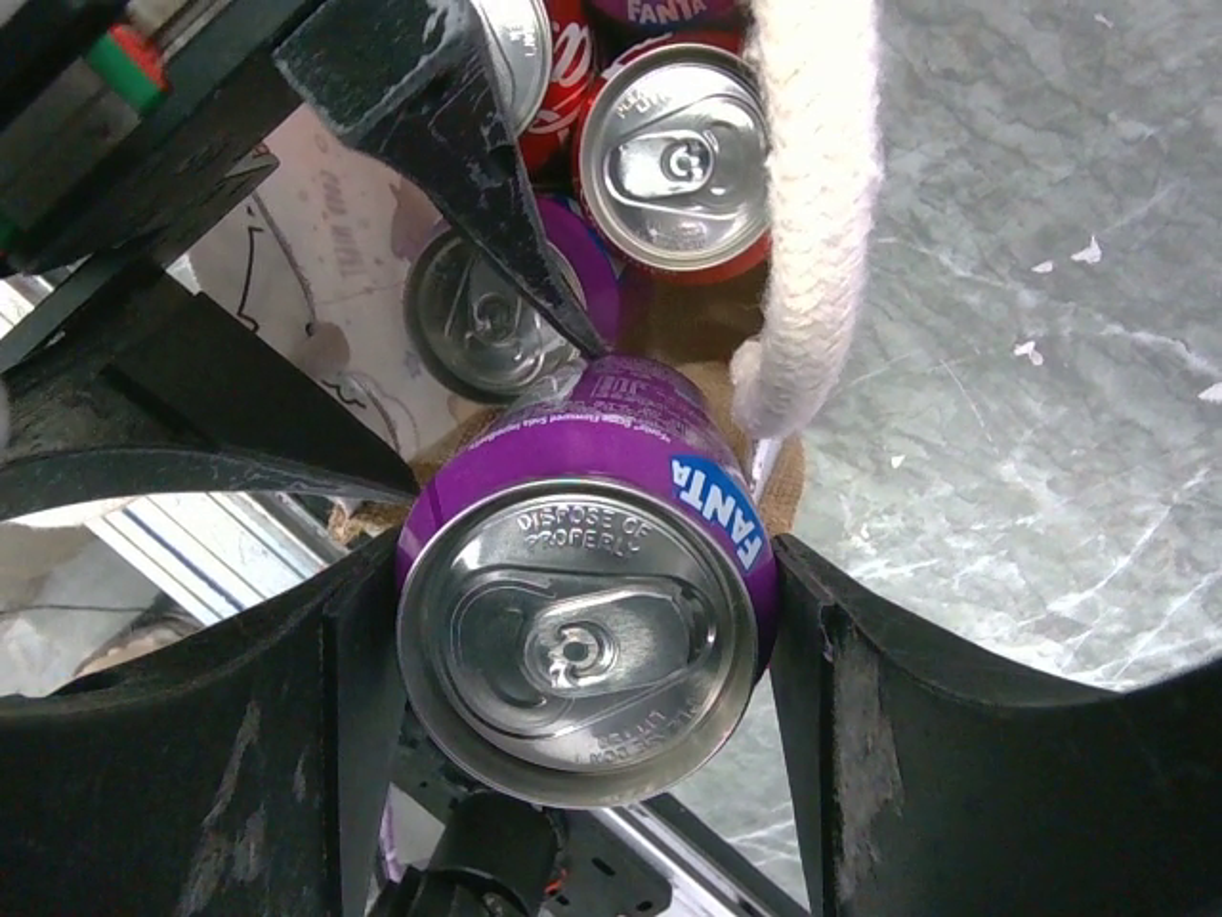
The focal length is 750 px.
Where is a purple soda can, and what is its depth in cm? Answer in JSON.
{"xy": [587, 572], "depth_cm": 10.8}
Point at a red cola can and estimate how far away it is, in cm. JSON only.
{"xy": [673, 128], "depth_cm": 18.6}
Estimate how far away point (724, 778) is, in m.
0.398
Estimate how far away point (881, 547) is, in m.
0.338
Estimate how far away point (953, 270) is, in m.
0.293
